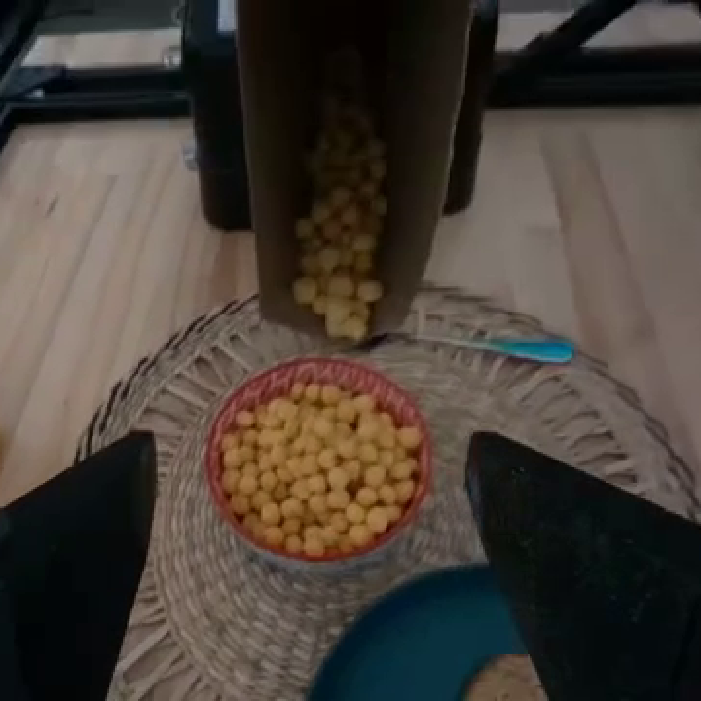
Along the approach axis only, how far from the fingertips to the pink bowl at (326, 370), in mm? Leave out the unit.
248
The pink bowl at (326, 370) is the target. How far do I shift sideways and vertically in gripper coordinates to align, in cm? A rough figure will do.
2 to the right; 8 down
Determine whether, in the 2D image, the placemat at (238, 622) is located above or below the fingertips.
Below
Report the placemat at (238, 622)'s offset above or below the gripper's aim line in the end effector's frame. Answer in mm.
199 down
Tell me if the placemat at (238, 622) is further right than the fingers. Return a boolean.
False
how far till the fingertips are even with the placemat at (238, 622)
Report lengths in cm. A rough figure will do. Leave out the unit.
18
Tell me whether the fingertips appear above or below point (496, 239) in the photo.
Below
